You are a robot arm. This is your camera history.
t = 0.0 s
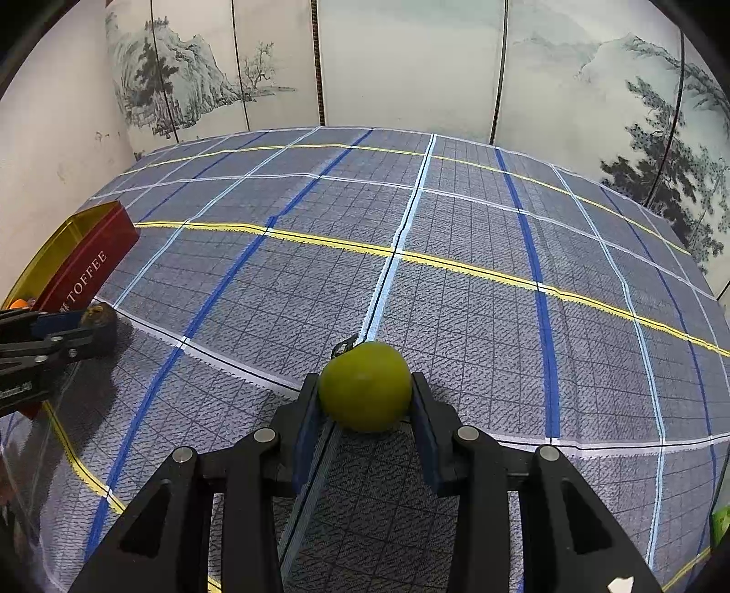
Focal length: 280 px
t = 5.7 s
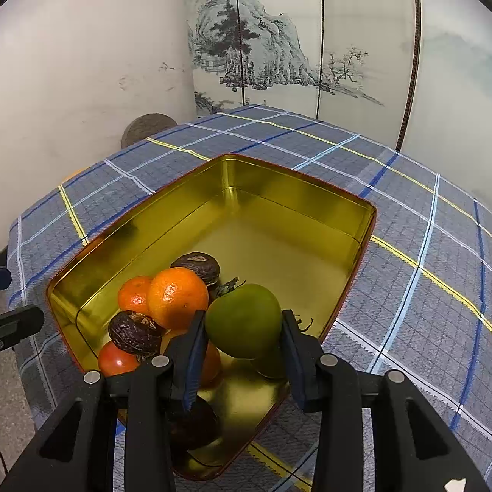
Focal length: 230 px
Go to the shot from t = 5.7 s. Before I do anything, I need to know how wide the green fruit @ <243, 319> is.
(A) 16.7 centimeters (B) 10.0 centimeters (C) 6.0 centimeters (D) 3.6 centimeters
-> D
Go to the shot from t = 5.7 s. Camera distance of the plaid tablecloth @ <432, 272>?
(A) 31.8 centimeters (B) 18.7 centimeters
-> B
